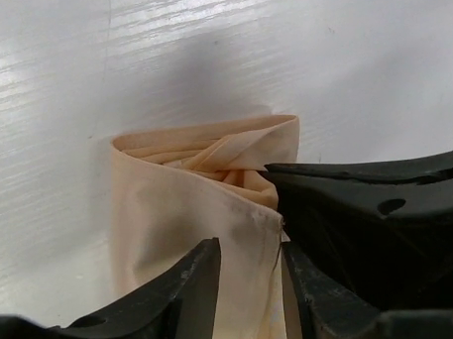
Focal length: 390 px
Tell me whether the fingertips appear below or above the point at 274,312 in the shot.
Above.

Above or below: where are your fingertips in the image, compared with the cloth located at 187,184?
Below.

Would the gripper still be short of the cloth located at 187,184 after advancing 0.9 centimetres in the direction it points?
Yes.

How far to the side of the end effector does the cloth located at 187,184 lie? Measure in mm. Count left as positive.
+24

